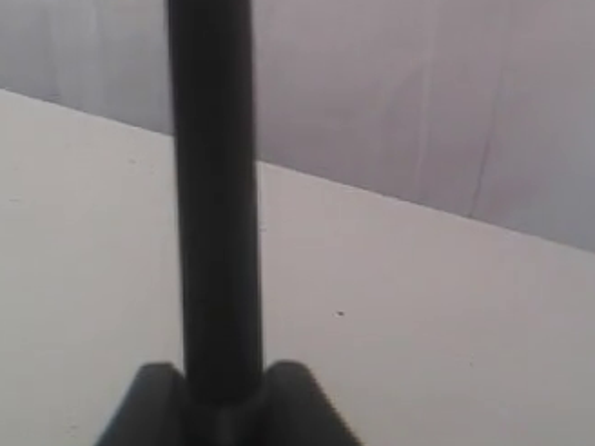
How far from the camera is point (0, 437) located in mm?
427

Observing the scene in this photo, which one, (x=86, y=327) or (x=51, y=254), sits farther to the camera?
(x=51, y=254)

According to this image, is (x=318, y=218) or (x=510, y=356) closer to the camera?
(x=510, y=356)

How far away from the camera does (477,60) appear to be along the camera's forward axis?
67.0 cm

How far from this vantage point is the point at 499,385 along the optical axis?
48.4 centimetres

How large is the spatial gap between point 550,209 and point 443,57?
13.9 centimetres

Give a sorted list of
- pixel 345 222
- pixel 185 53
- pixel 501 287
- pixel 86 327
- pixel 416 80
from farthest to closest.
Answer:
pixel 416 80
pixel 345 222
pixel 501 287
pixel 86 327
pixel 185 53

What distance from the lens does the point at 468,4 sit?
2.149ft

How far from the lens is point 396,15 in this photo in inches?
27.04

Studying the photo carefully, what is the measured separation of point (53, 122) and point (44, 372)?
0.319 m

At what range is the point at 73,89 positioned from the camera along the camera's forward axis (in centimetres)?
89.8

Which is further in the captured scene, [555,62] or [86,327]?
[555,62]

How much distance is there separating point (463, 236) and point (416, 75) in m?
0.154

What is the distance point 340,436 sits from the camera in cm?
9.7

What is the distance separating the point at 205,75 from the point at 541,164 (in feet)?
2.020

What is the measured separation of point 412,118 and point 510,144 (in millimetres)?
78

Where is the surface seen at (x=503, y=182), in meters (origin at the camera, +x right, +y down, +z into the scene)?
(0.156, -0.031, 0.702)

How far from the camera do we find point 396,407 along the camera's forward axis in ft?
1.526

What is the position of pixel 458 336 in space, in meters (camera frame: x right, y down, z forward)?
(0.089, 0.063, 0.518)

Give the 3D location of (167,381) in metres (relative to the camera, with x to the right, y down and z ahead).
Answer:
(-0.016, 0.020, 0.112)

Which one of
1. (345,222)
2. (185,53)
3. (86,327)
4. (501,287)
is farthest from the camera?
(345,222)

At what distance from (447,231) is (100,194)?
24.2cm

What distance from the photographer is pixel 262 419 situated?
106 millimetres
